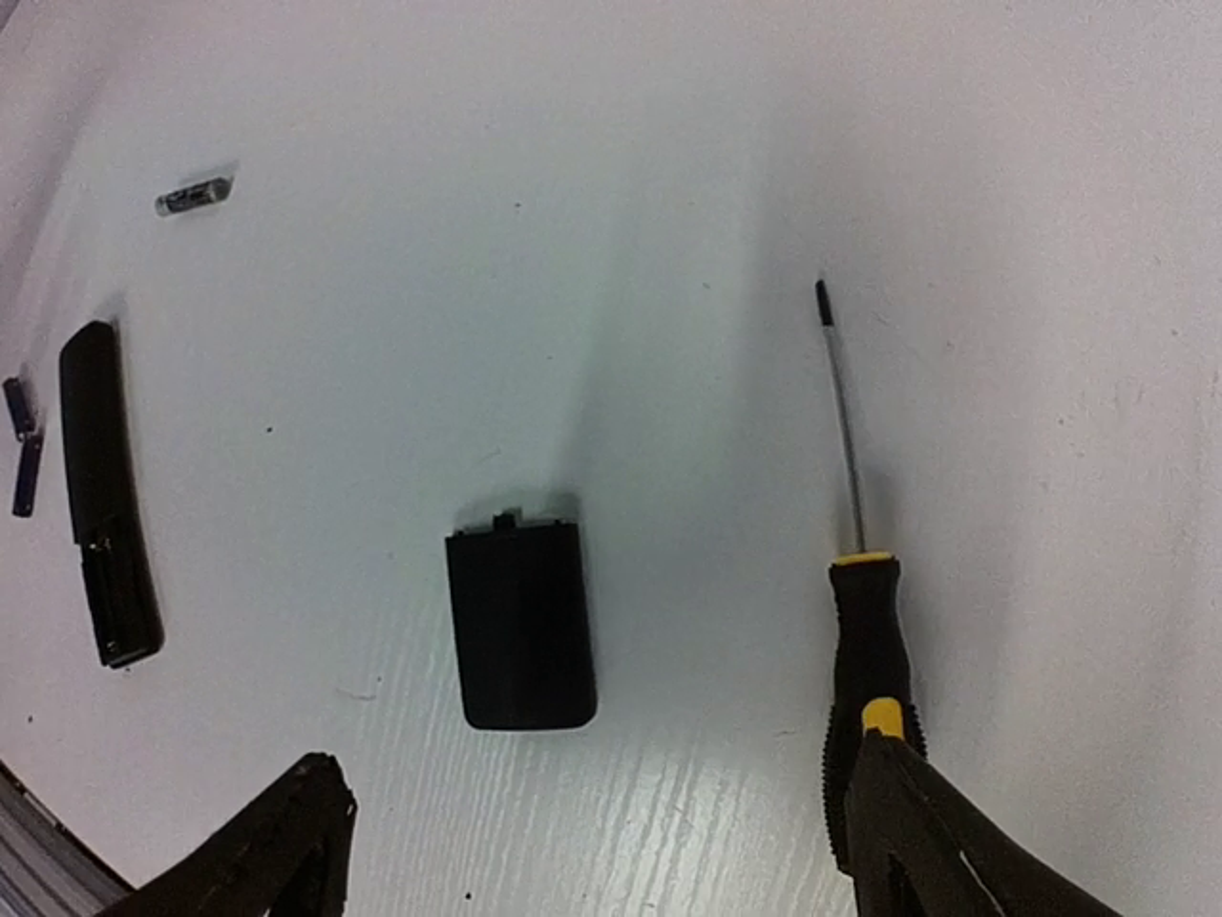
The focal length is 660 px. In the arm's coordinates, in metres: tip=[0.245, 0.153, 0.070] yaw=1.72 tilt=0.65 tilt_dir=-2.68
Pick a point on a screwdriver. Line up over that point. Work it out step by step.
Screwdriver: at (871, 686)
Going straight down, the gripper lands at: (661, 695)
Offset right in the image: about 0.054 m
Offset up in the image: about 0.004 m
Image right, in the arm's axes = (cos(yaw), sin(yaw)) = (cos(1.72), sin(1.72)) = (-0.149, 0.989)
Image up, in the arm's axes = (-sin(yaw), cos(yaw)) = (-0.989, -0.149)
Move = offset right * image right + offset up * image up = 0.054 * (-0.149, 0.989) + 0.004 * (-0.989, -0.149) = (-0.012, 0.053) m
New position = tip + move = (0.245, 0.153) + (-0.012, 0.053) = (0.233, 0.206) m
Distance to move = sqrt((-0.012)^2 + 0.053^2) = 0.054 m
Lined up to begin with (within 0.02 m)? 0.054 >= 0.02, so no
